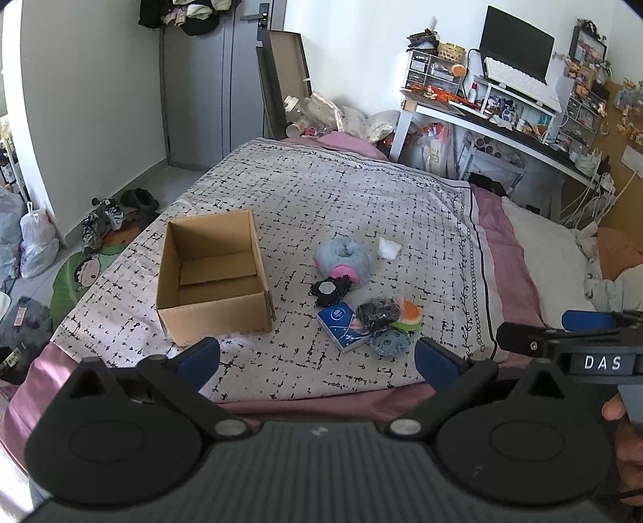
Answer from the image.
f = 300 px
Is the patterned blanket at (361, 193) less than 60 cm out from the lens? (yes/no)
no

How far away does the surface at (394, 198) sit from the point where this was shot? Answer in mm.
around 739 mm

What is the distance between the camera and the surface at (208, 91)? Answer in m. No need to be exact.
around 1.38 m

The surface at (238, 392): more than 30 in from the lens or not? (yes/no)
no

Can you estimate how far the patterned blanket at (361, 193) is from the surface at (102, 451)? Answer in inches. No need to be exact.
around 30 in

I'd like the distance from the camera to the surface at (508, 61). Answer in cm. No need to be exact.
around 84 cm

